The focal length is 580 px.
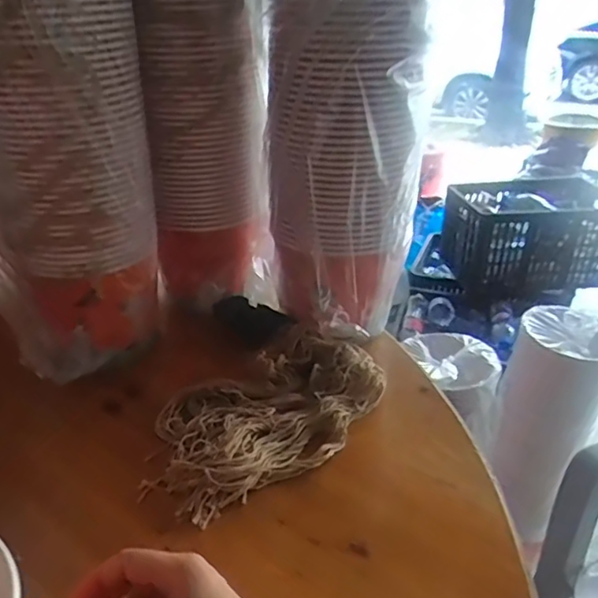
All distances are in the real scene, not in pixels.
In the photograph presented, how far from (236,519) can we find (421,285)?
147.6 cm

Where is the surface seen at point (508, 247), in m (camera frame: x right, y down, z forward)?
(0.608, -0.150, 1.738)

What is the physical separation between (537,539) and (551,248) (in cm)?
88.4

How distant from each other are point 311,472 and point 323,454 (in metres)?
0.023

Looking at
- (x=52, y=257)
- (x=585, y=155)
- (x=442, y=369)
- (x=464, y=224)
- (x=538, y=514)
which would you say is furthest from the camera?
(x=585, y=155)

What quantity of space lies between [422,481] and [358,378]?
0.124m

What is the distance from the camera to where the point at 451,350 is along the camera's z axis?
1.039 meters

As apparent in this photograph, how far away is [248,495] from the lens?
1.652 feet

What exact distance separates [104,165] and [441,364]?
25.50 inches

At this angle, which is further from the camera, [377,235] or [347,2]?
[377,235]

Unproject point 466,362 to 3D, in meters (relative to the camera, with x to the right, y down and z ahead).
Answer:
(0.273, 0.106, 0.970)

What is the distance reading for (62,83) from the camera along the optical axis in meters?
0.490

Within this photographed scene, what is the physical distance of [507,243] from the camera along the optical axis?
1.773m

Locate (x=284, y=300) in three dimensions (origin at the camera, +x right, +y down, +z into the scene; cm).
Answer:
(-1.9, 0.2, 72.7)

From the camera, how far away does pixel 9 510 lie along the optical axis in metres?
0.491

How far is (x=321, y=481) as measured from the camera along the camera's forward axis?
0.522 metres

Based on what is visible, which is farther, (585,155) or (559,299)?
(585,155)

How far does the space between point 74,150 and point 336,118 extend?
0.253 m

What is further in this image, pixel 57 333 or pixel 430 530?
pixel 57 333

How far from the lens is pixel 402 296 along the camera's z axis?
6.297 ft

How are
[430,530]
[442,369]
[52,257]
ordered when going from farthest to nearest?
[442,369] → [52,257] → [430,530]

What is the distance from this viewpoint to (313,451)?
1.818ft

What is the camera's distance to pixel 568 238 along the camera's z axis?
1.745 metres
